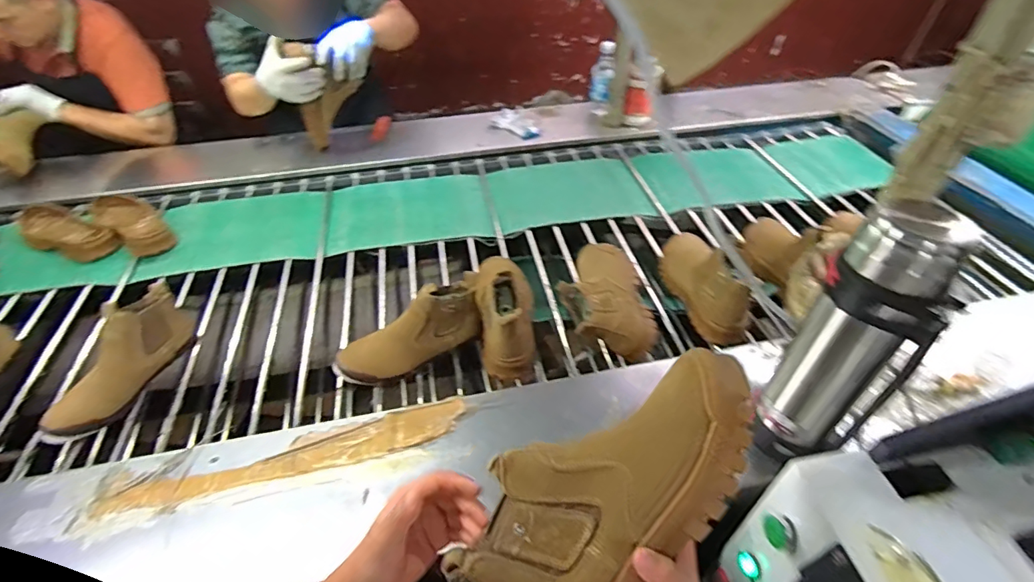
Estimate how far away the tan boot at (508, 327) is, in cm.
94.5
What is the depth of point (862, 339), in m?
0.571
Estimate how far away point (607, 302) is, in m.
0.950
